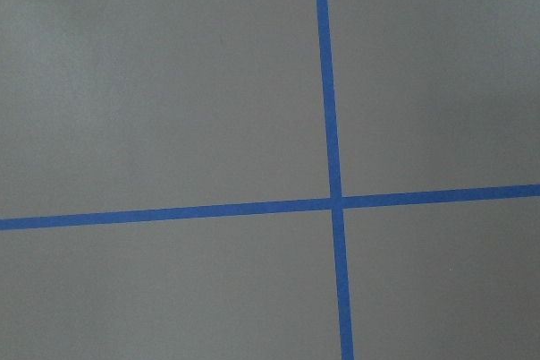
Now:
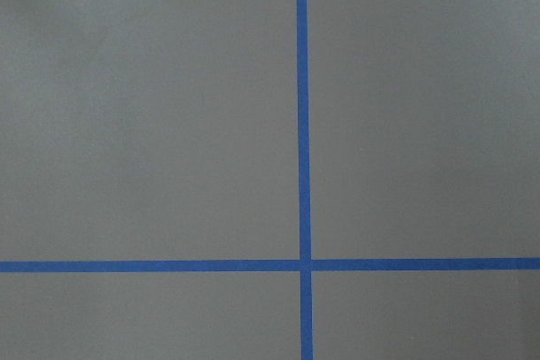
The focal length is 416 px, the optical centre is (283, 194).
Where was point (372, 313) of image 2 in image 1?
[408, 248]
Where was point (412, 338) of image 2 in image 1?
[450, 270]
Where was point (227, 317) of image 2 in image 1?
[260, 259]
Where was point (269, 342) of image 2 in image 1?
[304, 282]
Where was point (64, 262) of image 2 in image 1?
[91, 215]
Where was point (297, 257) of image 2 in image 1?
[327, 196]
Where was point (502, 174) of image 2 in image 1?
[536, 97]
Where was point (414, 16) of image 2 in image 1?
out of view
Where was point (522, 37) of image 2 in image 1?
out of view
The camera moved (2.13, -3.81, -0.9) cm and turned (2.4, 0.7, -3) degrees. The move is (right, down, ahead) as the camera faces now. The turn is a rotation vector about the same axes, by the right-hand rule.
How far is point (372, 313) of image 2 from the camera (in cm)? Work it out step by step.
Same point in image 1: (408, 248)
Lens distortion: small
Corrected for the turn = (408, 248) rotated by (-2.4, -0.7, 3) degrees = (400, 272)
Disparity in y = 272 - 313 = -41 px
Pixels from centre = 272 - 194 = 78 px
Depth = (focal length * move down - pixels from centre * move ahead) / disparity = (416 * (-3.81) - 78 * (-0.9)) / (-41) = (-1584.96 - (-70.2)) / (-41) = -1514.76 / (-41) = 36.9 cm
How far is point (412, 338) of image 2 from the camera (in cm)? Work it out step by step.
Same point in image 1: (450, 270)
Lens distortion: small
Corrected for the turn = (450, 270) rotated by (-2.4, -0.7, 3) degrees = (441, 296)
Disparity in y = 296 - 338 = -42 px
Pixels from centre = 296 - 194 = 102 px
Depth = (focal length * move down - pixels from centre * move ahead) / disparity = (416 * (-3.81) - 102 * (-0.9)) / (-42) = (-1584.96 - (-91.8)) / (-42) = -1493.16 / (-42) = 35.6 cm
